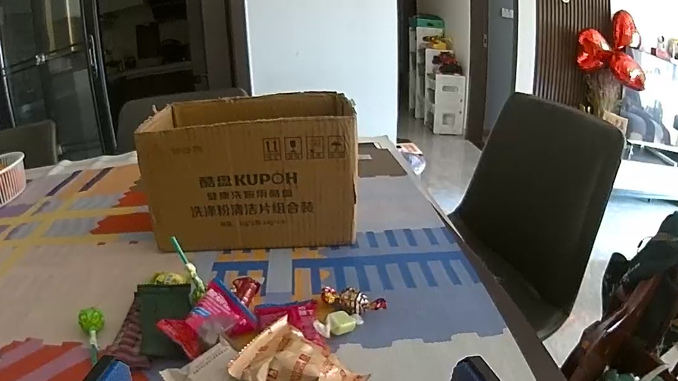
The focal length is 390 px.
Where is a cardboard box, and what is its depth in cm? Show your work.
Location: (234, 174)
Opposite edges: (142, 176), (356, 167)
Size in pixels = √((356 - 142)² + (176 - 167)²) = 214 px
Real size ≈ 22.7 cm
Depth = focal length × real size / size in pixels = 390 × 22.7 / 214 = 41.4 cm
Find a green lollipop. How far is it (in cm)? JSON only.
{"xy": [90, 319], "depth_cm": 32.0}
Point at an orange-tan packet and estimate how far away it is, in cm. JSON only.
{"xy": [284, 364], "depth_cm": 24.4}
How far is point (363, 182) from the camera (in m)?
0.605
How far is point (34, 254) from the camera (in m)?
0.470
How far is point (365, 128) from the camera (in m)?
1.574
